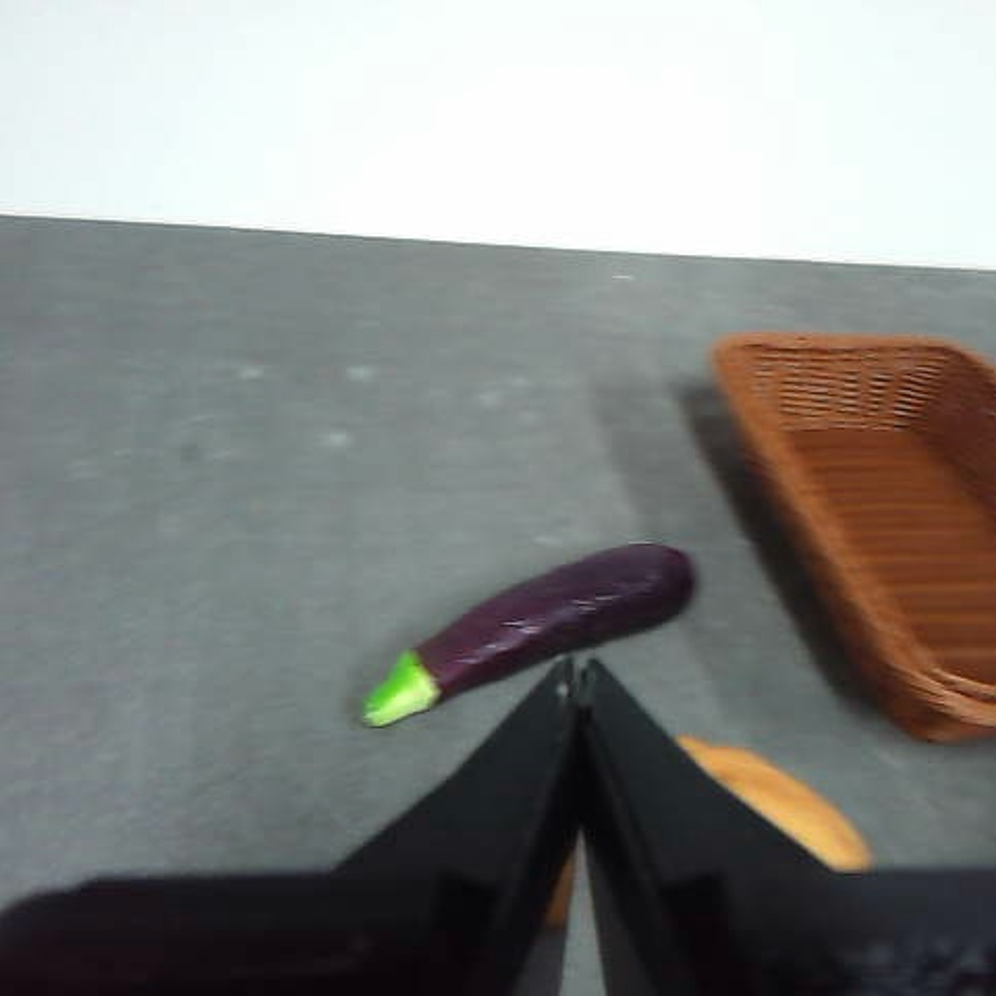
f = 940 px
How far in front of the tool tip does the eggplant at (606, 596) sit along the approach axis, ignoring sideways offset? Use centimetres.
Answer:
27.0 centimetres
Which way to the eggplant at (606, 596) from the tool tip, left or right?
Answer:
right
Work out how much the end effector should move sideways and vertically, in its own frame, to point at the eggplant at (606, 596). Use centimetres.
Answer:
right: 1.3 centimetres, down: 11.9 centimetres
